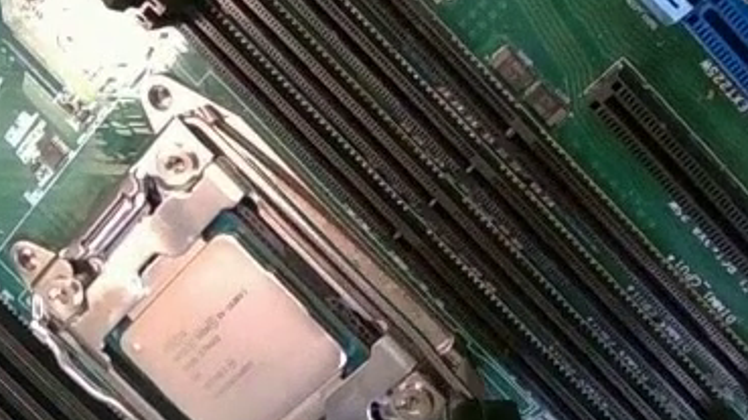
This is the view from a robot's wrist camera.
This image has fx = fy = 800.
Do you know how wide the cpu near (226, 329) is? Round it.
4cm.

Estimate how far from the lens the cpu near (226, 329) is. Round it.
17cm.

